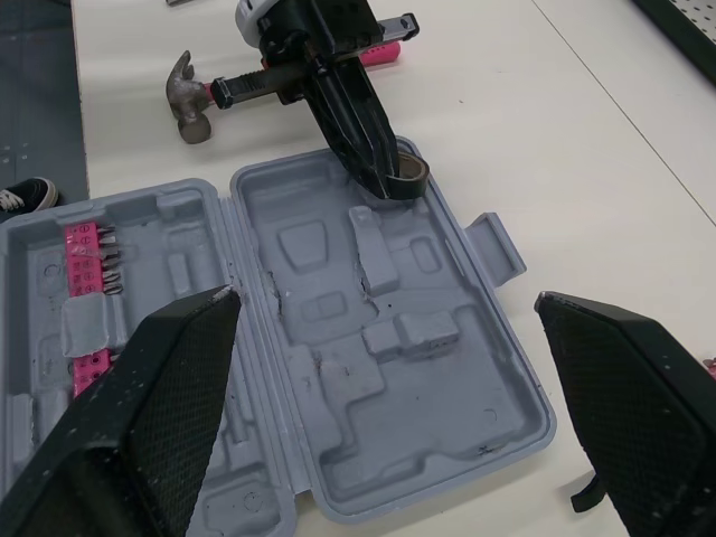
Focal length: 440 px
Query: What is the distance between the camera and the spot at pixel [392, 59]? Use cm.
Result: From where the picture was taken, the spot at pixel [392, 59] is about 34.0 cm away.
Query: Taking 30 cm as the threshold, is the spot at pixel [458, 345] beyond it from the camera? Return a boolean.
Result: false
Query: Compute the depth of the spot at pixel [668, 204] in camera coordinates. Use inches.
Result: The spot at pixel [668, 204] is at a depth of 12.0 in.
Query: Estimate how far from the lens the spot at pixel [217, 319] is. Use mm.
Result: Measured from the camera, the spot at pixel [217, 319] is 87 mm away.
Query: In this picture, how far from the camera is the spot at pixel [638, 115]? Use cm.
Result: The spot at pixel [638, 115] is at a depth of 34.2 cm.
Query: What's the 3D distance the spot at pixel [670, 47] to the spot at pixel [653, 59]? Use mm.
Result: The real-world distance between the spot at pixel [670, 47] and the spot at pixel [653, 59] is approximately 28 mm.
